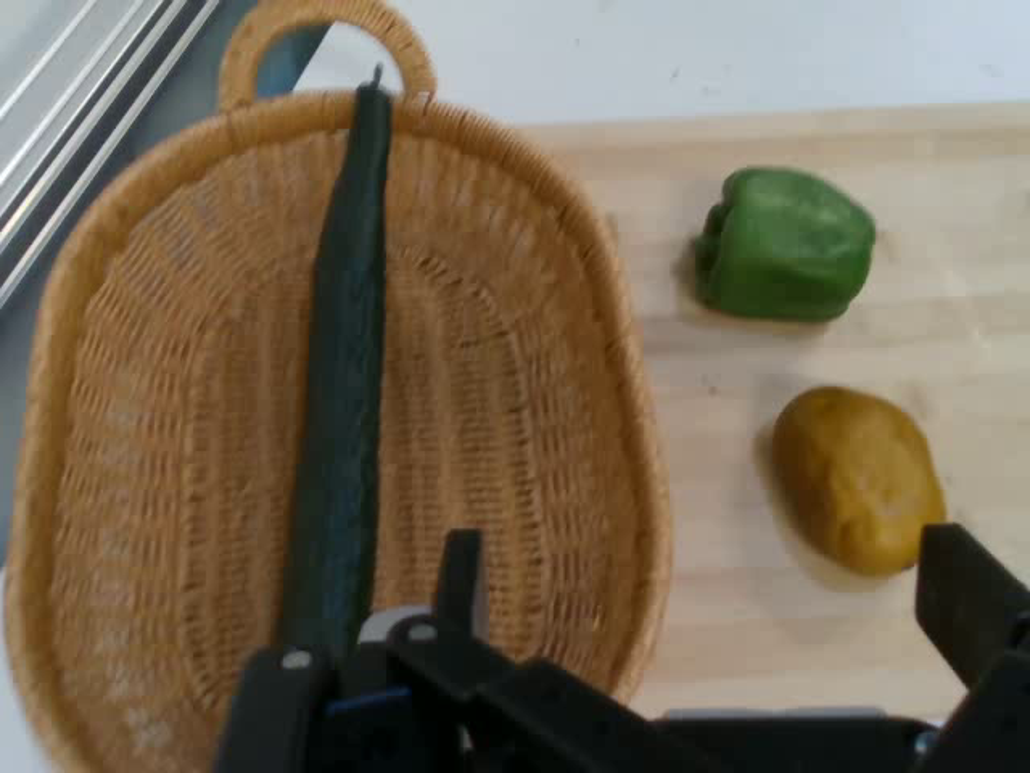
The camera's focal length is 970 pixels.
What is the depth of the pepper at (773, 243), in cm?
51.7
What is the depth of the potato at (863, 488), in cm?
45.5
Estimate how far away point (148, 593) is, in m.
0.44
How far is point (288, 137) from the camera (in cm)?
50.6
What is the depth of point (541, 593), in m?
0.45
